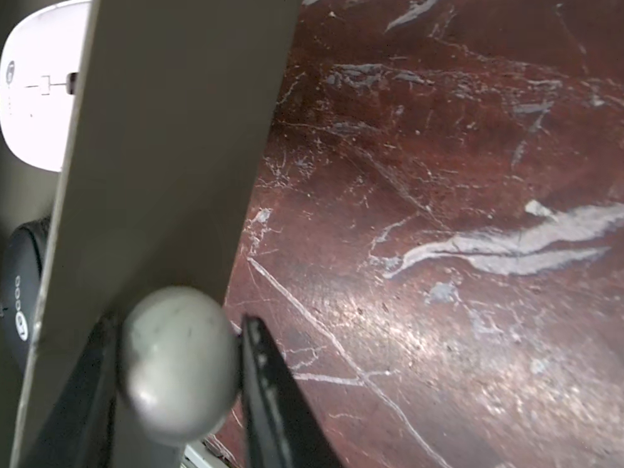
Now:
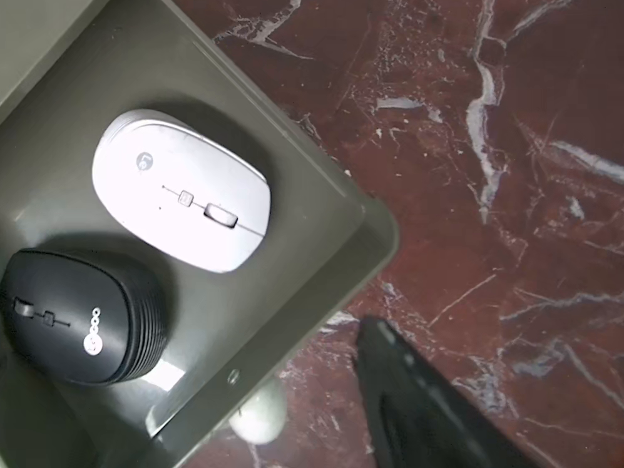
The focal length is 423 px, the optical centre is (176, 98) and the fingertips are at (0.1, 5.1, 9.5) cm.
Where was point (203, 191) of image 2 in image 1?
[57, 65]
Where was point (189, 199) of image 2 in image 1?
[48, 84]
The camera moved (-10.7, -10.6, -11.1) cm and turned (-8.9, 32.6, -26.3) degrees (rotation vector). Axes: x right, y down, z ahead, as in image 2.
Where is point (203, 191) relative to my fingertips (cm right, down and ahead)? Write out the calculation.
In image 1: (57, 65)
Lens distortion: small
Corrected for the turn = (57, 65) rotated by (8.9, -32.6, 26.3) degrees = (-234, -177)
Disparity in x = -234 − 203 = -437 px
Pixels from centre = -234 − 176 = -410 px
Depth = (focal length × move right − pixels from centre × move ahead) ÷ disparity = (423 × (-10.7) − (-410) × (-11.1)) ÷ (-437) = (-4526.1 − 4551) ÷ (-437) = -9077.1 ÷ (-437) = 20.8 cm
Right of the camera ≈ 1.3 cm
Down from the camera ≈ 4.3 cm
From the fingertips = (right, down, depth) − fingertips = (1.3, 4.3, 20.8) − (0.1, 5.1, 9.5) = (1.2, -0.8, 11.3) cm
Between the fingers? no
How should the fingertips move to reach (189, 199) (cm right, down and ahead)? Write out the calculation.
In image 1: (48, 84)
Lens distortion: small
Corrected for the turn = (48, 84) rotated by (8.9, -32.6, 26.3) degrees = (-264, -161)
Disparity in x = -264 − 189 = -453 px
Pixels from centre = -264 − 176 = -440 px
Depth = (focal length × move right − pixels from centre × move ahead) ÷ disparity = (423 × (-10.7) − (-440) × (-11.1)) ÷ (-453) = (-4526.1 − 4884) ÷ (-453) = -9410.1 ÷ (-453) = 20.8 cm
Right of the camera ≈ 0.7 cm
Down from the camera ≈ 4.7 cm
From the fingertips = (right, down, depth) − fingertips = (0.7, 4.7, 20.8) − (0.1, 5.1, 9.5) = (0.6, -0.4, 11.3) cm
Between the fingers? no
